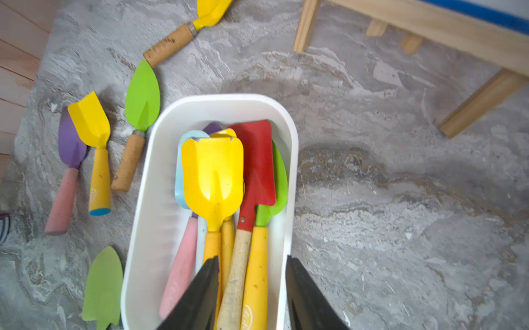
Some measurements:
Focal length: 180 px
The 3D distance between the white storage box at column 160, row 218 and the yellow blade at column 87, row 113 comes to 24.7cm.
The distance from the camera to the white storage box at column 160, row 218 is 21.8cm.
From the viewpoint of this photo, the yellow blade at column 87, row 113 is 31.8cm away.
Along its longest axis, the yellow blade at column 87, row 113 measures 9.4cm.
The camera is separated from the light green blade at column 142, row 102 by 29.9cm.
